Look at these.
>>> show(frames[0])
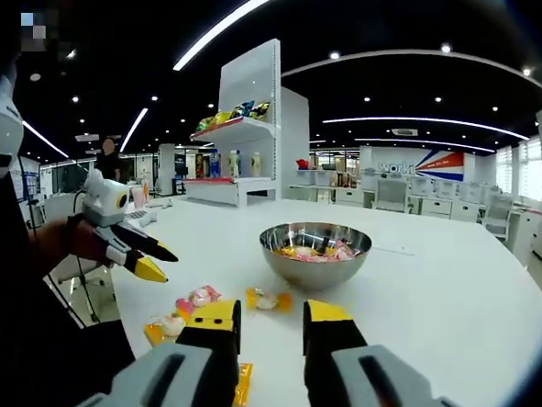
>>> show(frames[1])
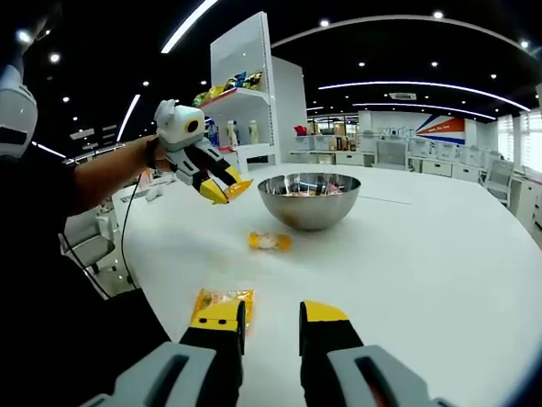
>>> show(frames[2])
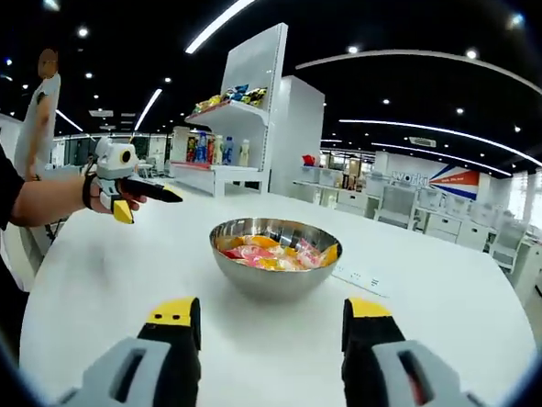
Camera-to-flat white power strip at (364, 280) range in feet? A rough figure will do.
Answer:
1 foot
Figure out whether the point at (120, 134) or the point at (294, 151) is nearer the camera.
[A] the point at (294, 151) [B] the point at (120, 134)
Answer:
A
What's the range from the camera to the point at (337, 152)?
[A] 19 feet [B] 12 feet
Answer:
A
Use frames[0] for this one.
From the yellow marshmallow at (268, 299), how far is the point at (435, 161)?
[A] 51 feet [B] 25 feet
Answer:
B
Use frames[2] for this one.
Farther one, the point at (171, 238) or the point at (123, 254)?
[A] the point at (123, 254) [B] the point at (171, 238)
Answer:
B
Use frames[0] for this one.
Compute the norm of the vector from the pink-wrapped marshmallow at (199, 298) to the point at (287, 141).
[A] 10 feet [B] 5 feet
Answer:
A
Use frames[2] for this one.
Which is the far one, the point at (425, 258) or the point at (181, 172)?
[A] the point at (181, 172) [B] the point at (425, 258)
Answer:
A
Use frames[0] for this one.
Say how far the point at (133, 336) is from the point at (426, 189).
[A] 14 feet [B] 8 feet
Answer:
B
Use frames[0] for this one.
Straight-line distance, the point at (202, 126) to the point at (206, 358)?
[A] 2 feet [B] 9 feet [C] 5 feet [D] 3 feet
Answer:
C
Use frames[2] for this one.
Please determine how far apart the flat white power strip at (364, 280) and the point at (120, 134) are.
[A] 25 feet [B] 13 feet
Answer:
A
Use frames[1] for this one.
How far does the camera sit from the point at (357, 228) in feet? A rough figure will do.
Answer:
1 foot
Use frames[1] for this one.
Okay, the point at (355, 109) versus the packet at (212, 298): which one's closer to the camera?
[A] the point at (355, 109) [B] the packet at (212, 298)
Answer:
B
